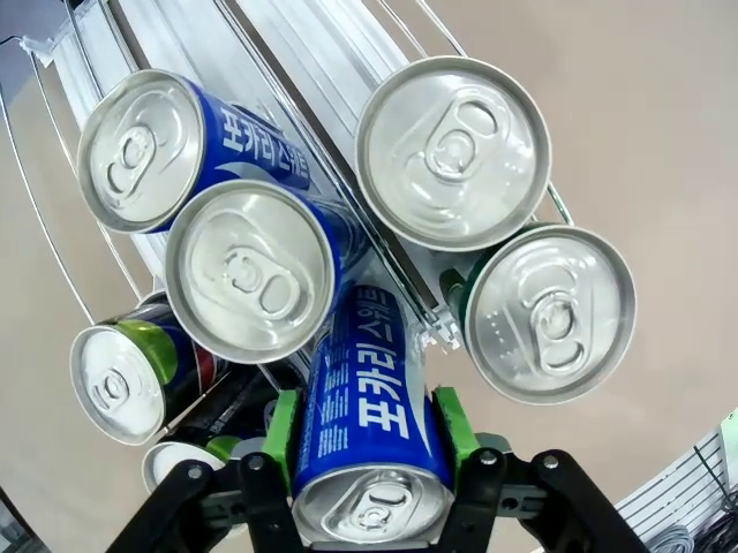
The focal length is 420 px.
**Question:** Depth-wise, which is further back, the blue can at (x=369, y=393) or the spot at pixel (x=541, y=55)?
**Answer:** the spot at pixel (x=541, y=55)

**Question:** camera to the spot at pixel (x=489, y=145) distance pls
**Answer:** 10.1 centimetres

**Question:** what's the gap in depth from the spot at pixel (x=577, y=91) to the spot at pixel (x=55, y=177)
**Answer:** 3.6 centimetres

